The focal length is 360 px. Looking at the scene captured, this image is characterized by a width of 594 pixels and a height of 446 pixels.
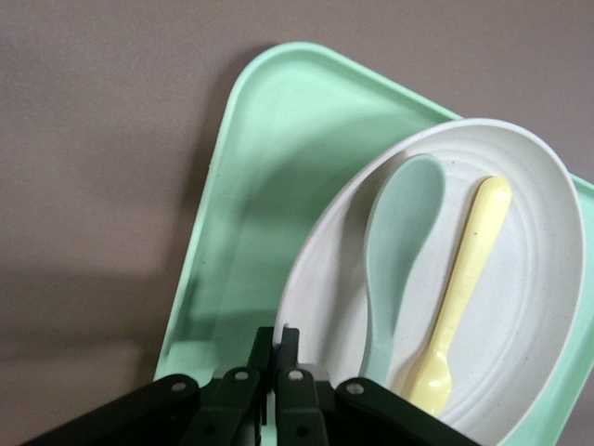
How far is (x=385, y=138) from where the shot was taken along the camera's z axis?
0.602 ft

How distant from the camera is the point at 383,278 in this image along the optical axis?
15.8cm

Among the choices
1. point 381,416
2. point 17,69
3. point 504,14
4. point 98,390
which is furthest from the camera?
point 504,14

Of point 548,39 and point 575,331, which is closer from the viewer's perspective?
point 548,39

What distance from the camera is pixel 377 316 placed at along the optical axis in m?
0.161

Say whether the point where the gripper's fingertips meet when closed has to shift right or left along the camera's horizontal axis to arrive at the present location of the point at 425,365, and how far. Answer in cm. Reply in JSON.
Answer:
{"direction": "right", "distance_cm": 7.9}

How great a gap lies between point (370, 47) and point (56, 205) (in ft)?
0.498

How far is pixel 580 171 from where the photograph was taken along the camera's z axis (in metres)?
0.258

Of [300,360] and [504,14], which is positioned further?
[504,14]

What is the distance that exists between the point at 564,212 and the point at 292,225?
141mm

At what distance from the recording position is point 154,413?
9.9cm

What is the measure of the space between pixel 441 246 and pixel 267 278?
0.090 meters

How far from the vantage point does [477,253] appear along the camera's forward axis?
18.5 centimetres

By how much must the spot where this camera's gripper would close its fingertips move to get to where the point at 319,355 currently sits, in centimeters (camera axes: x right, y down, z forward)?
(2.0, -0.2, 0.5)

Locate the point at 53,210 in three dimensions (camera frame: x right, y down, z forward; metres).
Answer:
(-0.094, -0.006, 0.136)

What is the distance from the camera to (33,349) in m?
0.146

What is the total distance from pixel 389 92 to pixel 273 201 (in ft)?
0.251

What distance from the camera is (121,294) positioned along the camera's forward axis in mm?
154

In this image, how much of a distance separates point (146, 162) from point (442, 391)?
0.187 metres

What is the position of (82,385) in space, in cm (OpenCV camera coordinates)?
(-9.7, 7.0, 15.8)

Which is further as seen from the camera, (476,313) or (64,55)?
(476,313)

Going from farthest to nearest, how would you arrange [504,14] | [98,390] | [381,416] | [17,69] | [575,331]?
[575,331] > [504,14] > [98,390] > [17,69] > [381,416]

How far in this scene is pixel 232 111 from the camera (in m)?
0.140

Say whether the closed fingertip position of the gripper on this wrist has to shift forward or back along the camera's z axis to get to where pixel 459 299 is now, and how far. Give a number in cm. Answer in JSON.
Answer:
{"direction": "forward", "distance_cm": 2.7}

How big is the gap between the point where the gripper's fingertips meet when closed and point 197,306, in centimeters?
4.5

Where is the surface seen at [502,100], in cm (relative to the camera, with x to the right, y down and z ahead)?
(12.0, -7.4, 21.1)

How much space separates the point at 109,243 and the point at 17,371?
2.52 inches
